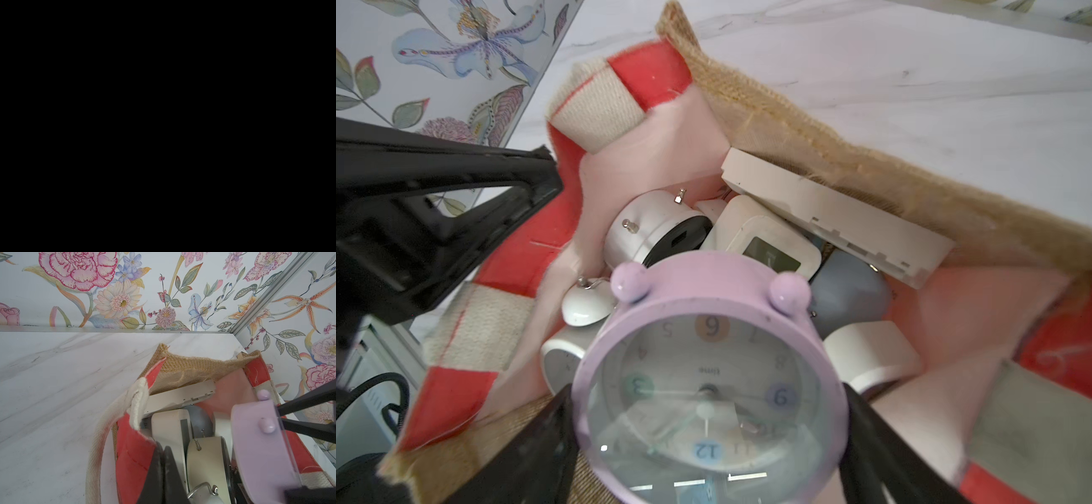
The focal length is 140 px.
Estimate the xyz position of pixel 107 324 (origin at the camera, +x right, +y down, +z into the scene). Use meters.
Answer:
(-0.195, -0.162, 0.454)

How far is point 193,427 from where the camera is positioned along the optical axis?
229 mm

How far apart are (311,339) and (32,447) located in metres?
0.916

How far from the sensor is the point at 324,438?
15.3 cm

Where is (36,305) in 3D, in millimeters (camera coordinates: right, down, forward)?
(-320, -164, 332)

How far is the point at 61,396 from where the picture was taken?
0.966 feet

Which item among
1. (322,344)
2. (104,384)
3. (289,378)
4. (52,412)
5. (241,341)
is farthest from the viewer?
(241,341)

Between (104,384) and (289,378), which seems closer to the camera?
(104,384)

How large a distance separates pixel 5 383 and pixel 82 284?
25.8 centimetres

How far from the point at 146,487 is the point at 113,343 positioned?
0.412 m

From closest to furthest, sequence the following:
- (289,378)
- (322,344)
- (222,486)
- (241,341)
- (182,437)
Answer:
(222,486) → (182,437) → (322,344) → (289,378) → (241,341)

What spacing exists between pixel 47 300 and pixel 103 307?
12.9cm

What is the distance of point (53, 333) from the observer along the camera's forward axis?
35.6 cm

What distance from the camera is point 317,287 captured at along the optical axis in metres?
0.557

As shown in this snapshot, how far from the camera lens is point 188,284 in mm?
476

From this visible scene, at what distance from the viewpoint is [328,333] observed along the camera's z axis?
0.552 metres

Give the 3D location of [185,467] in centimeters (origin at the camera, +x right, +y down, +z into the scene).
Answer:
(2.1, 10.1, 17.5)

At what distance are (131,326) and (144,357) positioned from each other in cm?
13.7

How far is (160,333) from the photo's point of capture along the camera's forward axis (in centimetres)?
53.5

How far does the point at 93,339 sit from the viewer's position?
39.9cm

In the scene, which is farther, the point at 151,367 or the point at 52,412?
the point at 52,412

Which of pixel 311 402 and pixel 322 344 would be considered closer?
pixel 311 402

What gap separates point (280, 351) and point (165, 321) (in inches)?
21.51
